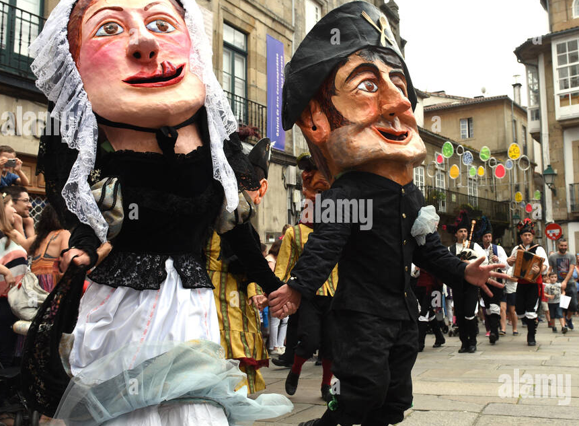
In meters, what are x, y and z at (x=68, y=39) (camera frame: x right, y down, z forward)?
(-0.98, -0.77, 2.64)

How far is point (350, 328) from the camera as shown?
2523 millimetres

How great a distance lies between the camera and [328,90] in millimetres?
2845

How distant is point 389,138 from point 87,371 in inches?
65.7

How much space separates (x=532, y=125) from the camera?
77.5 feet

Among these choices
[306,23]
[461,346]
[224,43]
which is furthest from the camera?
[306,23]

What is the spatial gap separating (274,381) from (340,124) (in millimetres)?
3737

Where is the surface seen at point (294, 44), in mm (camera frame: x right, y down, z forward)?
(160, -4683, 15980)

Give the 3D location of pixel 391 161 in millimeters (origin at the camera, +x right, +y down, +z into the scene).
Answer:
(498, -250, 2714)

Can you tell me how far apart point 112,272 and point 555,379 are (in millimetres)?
4550

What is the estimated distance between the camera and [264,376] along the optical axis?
607cm

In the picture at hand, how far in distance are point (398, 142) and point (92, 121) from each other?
137cm

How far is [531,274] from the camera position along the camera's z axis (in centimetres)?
800

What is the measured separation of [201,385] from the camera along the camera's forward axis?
2.11 meters

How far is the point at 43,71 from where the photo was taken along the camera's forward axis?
103 inches

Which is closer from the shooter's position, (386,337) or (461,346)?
(386,337)

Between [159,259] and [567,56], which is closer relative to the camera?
[159,259]

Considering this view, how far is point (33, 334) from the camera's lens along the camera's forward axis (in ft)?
7.75

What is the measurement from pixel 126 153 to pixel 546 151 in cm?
2283

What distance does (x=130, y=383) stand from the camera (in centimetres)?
206

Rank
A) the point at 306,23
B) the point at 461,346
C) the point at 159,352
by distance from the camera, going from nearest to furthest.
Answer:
the point at 159,352
the point at 461,346
the point at 306,23

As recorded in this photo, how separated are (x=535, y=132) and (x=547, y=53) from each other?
3.20 m

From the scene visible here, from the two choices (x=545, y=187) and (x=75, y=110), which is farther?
(x=545, y=187)
